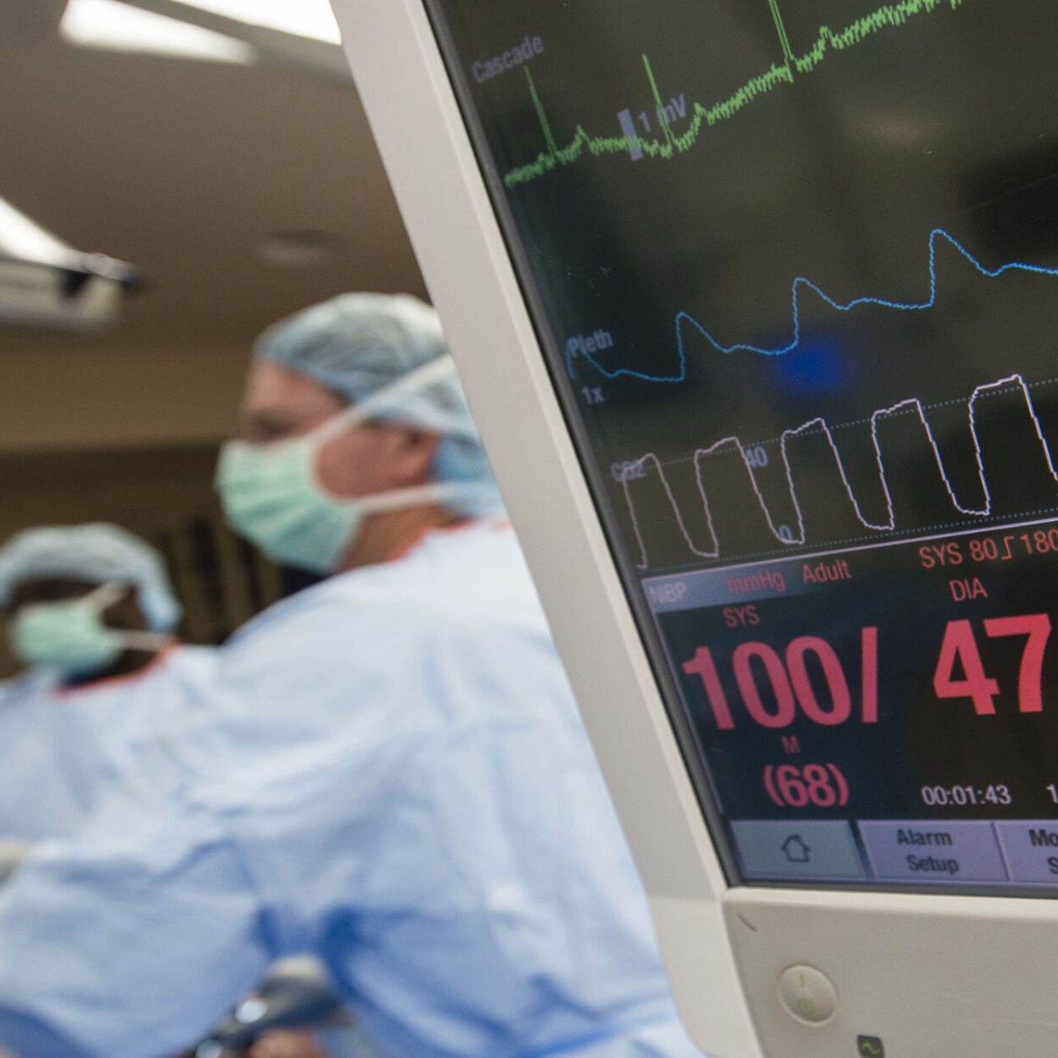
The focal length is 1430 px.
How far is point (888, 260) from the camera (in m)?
0.426
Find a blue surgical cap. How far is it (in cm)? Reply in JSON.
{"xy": [375, 364], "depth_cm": 106.0}
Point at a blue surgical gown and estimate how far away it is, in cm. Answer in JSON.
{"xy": [2, 765], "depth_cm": 170.2}
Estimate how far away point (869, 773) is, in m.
0.463
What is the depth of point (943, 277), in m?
0.421
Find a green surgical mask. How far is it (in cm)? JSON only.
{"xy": [297, 490], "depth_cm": 105.8}
